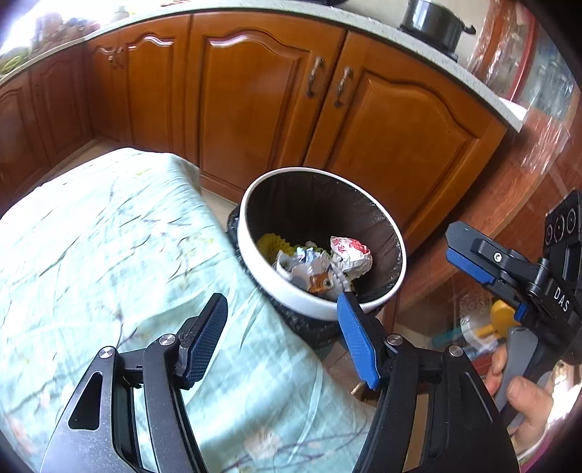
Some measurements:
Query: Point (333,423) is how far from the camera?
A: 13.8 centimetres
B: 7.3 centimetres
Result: A: 13.8 centimetres
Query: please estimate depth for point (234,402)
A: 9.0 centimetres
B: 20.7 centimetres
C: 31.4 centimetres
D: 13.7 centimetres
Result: D: 13.7 centimetres
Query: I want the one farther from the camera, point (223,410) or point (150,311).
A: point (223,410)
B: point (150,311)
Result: B: point (150,311)
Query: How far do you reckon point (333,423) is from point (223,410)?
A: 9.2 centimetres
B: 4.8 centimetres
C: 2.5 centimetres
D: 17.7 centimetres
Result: A: 9.2 centimetres
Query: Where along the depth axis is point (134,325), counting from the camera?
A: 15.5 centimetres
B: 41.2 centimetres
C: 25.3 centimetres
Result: A: 15.5 centimetres
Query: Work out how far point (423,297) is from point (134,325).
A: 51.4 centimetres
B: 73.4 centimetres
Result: B: 73.4 centimetres
